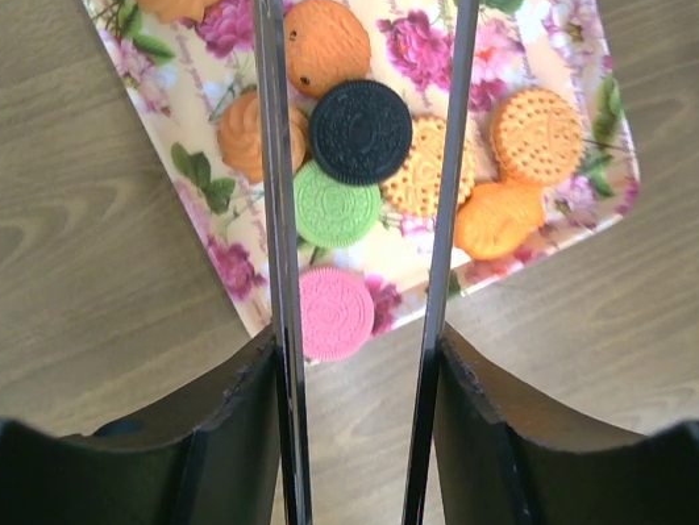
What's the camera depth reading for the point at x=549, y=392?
29.2 cm.

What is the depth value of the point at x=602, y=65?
24.9 cm.

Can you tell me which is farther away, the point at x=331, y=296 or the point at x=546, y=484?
The point at x=331, y=296.

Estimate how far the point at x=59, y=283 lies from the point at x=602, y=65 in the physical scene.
28.0 cm.

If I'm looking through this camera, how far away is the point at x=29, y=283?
23.7 cm.

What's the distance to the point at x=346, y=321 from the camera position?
24.4 cm.

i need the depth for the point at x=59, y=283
24.0 cm.

